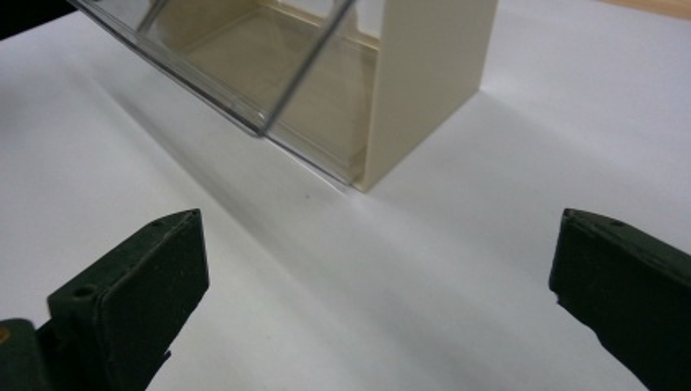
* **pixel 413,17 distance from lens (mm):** 171
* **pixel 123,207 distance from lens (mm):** 230
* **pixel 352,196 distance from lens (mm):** 212
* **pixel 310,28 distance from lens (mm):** 337
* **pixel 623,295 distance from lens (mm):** 68
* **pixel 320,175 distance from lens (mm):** 226
